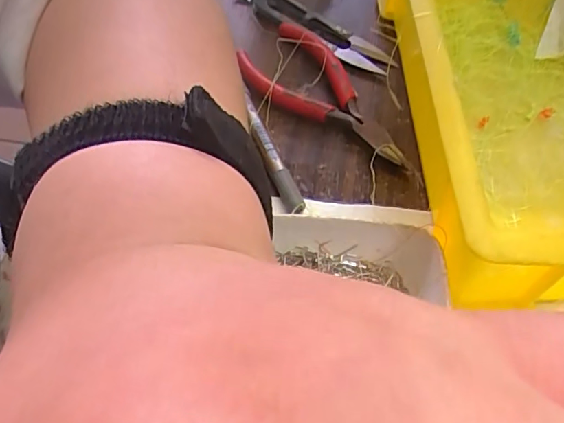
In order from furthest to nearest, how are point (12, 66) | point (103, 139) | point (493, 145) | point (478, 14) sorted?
point (478, 14), point (493, 145), point (12, 66), point (103, 139)

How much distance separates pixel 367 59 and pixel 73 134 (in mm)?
212

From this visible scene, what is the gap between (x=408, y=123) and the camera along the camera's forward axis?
10.76 inches

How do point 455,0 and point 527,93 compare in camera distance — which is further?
point 455,0

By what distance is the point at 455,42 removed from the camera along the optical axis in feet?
0.94

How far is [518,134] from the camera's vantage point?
0.26 metres

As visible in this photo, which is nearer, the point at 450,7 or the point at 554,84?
the point at 554,84

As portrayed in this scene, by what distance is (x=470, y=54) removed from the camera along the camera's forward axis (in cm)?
28.3

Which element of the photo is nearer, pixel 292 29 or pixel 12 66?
pixel 12 66

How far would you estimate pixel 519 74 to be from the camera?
27.6 cm

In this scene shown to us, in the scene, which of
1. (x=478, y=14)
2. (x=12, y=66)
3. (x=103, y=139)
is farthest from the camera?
(x=478, y=14)

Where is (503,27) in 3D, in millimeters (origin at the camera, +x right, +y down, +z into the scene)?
(129, -107, 290)

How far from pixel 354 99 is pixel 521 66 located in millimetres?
96

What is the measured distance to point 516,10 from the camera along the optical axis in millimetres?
296

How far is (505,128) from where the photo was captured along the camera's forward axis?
26.1 cm

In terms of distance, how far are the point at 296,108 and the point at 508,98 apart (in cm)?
11.5

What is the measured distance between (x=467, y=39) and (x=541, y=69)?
0.146ft

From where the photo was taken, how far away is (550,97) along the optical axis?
0.27 meters

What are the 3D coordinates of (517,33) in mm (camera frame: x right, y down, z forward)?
(138, -104, 290)

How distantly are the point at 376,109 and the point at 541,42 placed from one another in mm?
110

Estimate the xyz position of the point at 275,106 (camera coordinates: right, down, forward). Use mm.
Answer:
(-4, -59, 286)

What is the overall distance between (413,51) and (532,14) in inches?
2.89

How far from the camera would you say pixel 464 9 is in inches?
11.88
